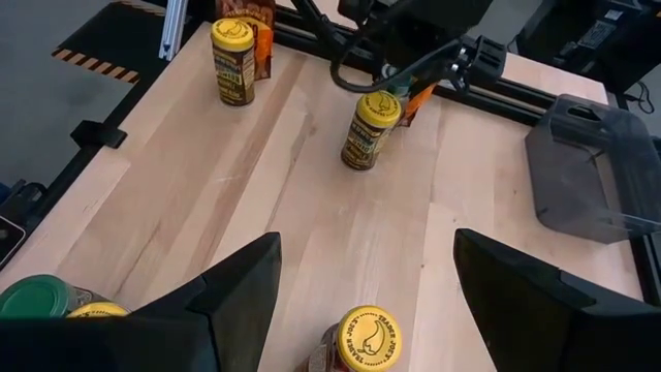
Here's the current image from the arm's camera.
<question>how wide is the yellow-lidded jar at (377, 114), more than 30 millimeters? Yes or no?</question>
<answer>yes</answer>
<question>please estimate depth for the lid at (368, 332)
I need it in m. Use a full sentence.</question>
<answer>Relative to the camera, the lid at (368, 332) sits at a depth of 0.253 meters.</answer>
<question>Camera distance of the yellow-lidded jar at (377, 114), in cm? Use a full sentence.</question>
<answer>Along the camera's viewing axis, the yellow-lidded jar at (377, 114) is 36.8 centimeters out.</answer>
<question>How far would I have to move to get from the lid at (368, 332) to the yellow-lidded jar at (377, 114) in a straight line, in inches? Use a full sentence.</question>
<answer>The 3D distance between the lid at (368, 332) and the yellow-lidded jar at (377, 114) comes to 8.8 inches.</answer>
